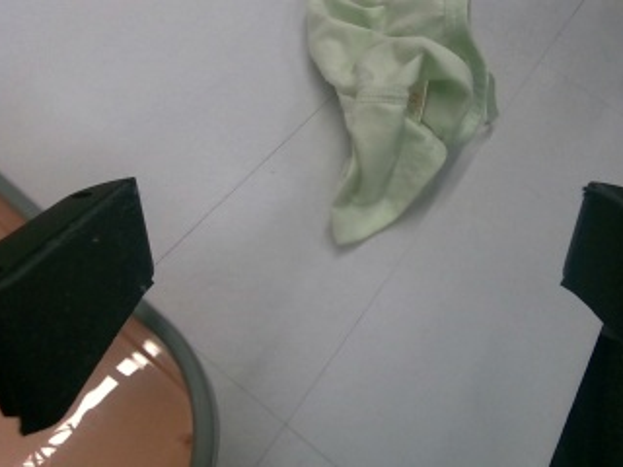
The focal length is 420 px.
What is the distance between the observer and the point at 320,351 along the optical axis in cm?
19.4

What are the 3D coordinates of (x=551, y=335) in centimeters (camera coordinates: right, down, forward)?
(12.5, 5.3, 21.4)

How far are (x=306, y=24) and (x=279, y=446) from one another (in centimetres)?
25.6

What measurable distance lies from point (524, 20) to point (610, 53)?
7.4 cm

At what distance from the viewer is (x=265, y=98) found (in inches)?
10.00

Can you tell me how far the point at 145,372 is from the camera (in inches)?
7.03

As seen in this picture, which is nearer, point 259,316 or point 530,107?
point 259,316

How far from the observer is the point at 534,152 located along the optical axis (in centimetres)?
26.7

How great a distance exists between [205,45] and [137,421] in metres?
0.214

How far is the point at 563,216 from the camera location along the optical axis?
0.248 metres

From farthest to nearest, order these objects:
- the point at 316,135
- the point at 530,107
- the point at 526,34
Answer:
the point at 526,34, the point at 530,107, the point at 316,135

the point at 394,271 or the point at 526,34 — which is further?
the point at 526,34

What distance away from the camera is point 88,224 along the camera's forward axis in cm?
7.1

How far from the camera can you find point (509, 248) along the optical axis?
233mm

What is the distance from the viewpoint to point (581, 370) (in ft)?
0.681

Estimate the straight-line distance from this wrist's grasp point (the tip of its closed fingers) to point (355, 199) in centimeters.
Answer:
11.6

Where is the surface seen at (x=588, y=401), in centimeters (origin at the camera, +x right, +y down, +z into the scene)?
(13.9, 8.4, 20.4)

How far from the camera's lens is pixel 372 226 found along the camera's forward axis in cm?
22.4

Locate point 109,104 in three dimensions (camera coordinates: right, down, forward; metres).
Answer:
(-0.111, -0.072, 0.237)

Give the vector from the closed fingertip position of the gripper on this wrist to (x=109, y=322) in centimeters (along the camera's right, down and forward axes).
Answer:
(-4.6, 2.1, -3.0)

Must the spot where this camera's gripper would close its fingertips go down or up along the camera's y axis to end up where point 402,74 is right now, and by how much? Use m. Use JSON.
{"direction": "up", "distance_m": 0.070}

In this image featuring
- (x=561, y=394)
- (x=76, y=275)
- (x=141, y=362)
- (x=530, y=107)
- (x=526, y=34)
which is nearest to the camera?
(x=76, y=275)

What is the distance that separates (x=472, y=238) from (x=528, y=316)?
0.164 feet

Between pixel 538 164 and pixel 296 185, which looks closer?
pixel 296 185

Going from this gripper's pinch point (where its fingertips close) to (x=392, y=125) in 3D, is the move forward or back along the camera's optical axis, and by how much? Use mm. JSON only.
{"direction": "forward", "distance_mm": 92}

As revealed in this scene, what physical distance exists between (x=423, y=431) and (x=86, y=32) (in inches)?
11.29

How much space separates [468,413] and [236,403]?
10.5 cm
